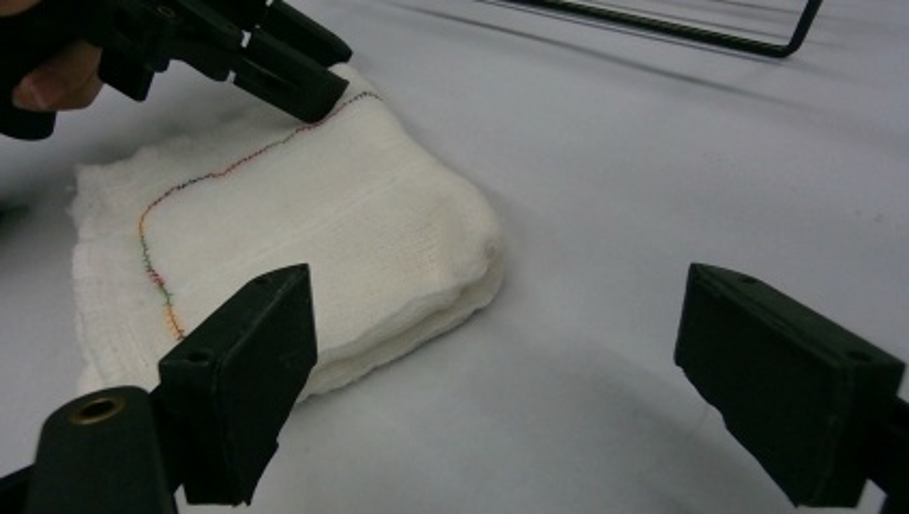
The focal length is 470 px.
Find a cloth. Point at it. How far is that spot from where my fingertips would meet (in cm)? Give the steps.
Where the fingertips would meet: at (490, 283), depth ≈ 11.2 cm
Cloth: at (232, 204), depth ≈ 19.2 cm
Forward = object depth - fingertip depth = 19.2 - 11.2 = 8.0 cm
Right of the fingertips ≈ -10.0 cm
Down from the fingertips ≈ -2.8 cm
Distance = √(forward² + right² + down²) = √(8.0² + (-10.0)² + (-2.8)²) = 13.1 cm
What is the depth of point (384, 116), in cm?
19.7
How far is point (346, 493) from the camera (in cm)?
12.2
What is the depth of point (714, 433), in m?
0.113
